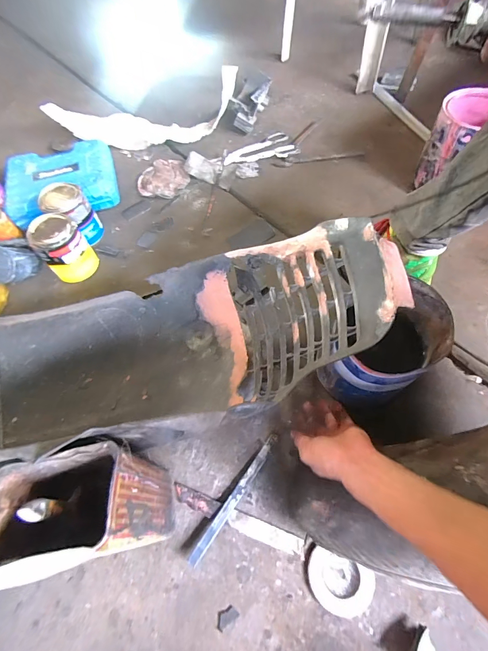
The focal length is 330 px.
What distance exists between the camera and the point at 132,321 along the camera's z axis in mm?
665

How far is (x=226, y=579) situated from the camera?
0.504m

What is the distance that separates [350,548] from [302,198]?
2.503 feet

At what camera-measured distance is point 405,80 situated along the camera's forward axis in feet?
3.388

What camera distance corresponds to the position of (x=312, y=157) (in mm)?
939

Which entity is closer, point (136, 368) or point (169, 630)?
point (169, 630)

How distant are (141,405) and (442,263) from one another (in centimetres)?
70.8

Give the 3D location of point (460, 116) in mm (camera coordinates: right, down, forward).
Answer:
(494, -477, 754)

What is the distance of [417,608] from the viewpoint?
473 mm

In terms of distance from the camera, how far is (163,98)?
3.499 ft

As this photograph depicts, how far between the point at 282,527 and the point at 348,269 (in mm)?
414

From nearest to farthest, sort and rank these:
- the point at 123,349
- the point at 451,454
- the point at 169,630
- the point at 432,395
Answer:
the point at 451,454 → the point at 169,630 → the point at 432,395 → the point at 123,349

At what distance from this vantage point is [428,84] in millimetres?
958

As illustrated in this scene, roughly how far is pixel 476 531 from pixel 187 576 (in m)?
0.419

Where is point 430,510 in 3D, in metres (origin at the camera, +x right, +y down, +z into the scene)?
(0.177, 0.175, 0.314)

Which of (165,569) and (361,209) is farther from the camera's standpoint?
(361,209)

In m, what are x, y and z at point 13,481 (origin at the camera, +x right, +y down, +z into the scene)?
(-0.286, 0.193, 0.410)

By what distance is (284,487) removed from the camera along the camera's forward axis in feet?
1.831

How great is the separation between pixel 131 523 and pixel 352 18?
1.728m

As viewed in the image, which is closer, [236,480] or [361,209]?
[236,480]

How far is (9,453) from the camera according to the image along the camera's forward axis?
377mm

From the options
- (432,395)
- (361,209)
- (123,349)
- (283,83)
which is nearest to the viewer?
(432,395)

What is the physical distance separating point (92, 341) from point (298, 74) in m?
1.135
